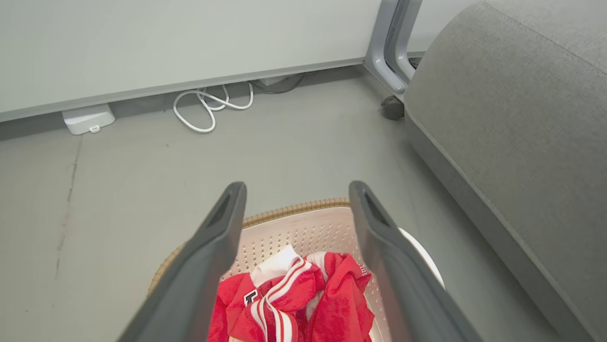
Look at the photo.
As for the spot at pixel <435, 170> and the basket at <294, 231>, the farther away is the spot at pixel <435, 170>.
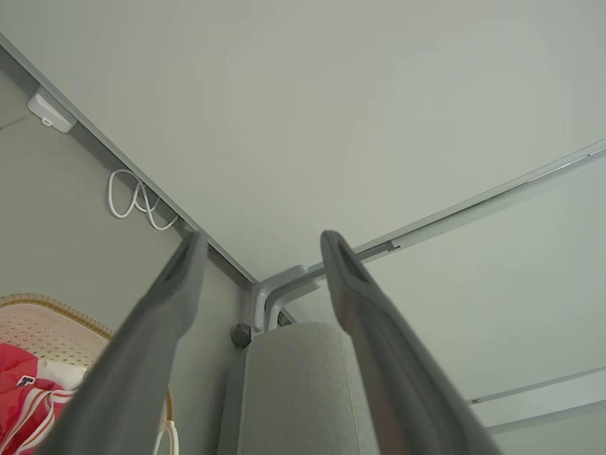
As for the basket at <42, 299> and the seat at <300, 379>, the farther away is the seat.
